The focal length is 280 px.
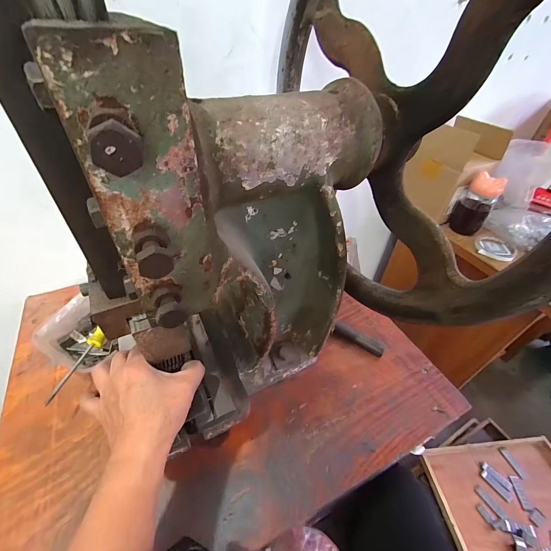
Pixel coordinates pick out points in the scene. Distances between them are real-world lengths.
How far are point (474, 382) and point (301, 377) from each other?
1.278 m

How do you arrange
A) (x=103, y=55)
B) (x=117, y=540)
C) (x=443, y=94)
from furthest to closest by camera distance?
(x=443, y=94) > (x=117, y=540) > (x=103, y=55)

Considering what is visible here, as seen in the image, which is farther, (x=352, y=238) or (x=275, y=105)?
(x=352, y=238)

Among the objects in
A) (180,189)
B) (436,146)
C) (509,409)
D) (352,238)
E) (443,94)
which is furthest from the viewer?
(509,409)

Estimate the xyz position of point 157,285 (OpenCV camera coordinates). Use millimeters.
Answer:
(-75, 6, 179)

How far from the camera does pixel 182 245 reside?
0.169 meters

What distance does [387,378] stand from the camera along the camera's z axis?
43.4 centimetres

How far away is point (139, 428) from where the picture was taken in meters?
0.233

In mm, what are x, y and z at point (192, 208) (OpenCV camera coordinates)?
(-46, -38, 157)

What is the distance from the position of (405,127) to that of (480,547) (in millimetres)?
1013

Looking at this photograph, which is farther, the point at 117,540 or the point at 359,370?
the point at 359,370

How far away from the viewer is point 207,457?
13.72 inches

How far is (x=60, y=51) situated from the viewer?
97 millimetres

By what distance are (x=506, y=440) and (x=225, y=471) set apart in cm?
99.4

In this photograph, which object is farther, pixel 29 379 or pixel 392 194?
pixel 29 379

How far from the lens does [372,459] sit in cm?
35.5

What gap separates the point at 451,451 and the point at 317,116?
3.410 ft

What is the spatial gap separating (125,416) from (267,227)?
21.6 cm

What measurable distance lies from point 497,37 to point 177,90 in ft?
0.708

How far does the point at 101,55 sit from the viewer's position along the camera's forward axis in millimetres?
102

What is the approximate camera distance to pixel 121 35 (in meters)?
0.101

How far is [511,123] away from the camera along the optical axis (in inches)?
35.84

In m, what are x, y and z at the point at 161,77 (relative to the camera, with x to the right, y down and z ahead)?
(-0.046, -0.081, 0.114)
